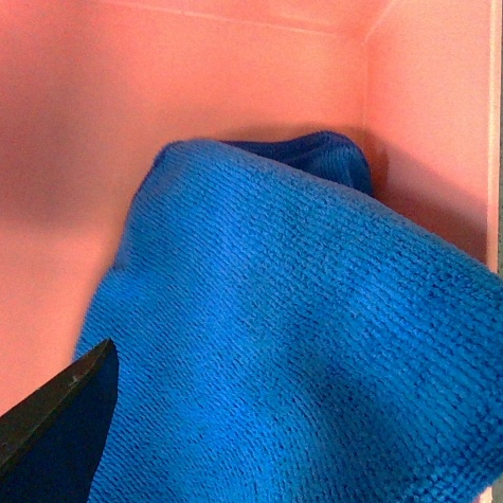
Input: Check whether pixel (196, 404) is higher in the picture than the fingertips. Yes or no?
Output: No.
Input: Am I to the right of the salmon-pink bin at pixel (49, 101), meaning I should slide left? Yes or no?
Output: yes
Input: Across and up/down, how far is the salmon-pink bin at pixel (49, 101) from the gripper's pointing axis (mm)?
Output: Aligning the claw with the salmon-pink bin at pixel (49, 101) in the tool frame takes 111 mm to the left and 33 mm up.
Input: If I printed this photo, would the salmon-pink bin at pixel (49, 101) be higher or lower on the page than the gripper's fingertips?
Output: In the photo, the salmon-pink bin at pixel (49, 101) appears higher than the gripper's fingertips.
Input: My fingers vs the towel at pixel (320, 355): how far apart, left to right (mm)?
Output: 12 mm to the right to line up with the towel at pixel (320, 355).
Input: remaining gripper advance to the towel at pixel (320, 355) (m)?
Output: The towel at pixel (320, 355) is 0.016 m ahead.
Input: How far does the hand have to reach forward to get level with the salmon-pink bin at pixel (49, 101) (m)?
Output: Still 0.147 m.
